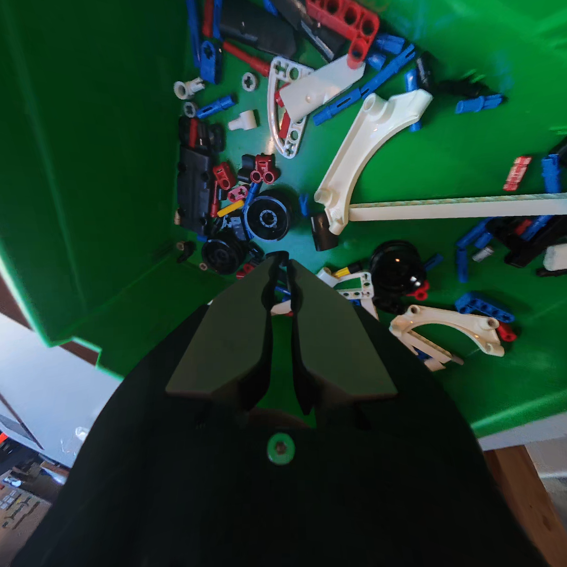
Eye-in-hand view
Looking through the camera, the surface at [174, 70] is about 4.9 inches away.
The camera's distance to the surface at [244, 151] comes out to 5.7 inches.
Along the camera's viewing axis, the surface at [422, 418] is 2.3 inches out.
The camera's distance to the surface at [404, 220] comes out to 5.6 inches.
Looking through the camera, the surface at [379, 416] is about 2.3 inches away.
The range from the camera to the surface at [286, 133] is 5.1 inches.
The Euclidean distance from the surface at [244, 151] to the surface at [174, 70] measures 2.0 inches.
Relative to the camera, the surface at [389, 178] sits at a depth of 5.2 inches.
